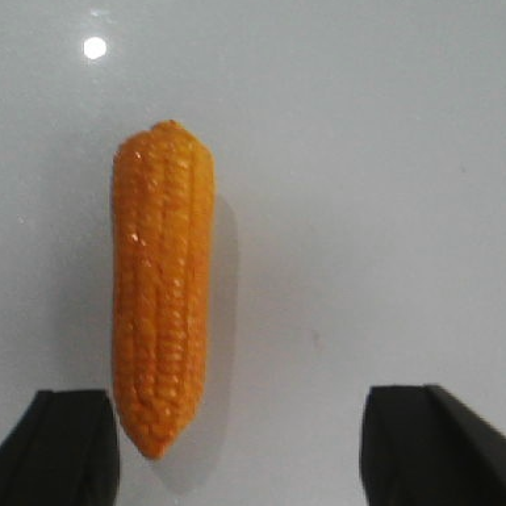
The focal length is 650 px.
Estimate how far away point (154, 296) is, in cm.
25.6
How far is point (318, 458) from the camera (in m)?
0.28
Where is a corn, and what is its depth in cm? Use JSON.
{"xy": [164, 182], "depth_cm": 26.3}
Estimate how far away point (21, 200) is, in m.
0.31
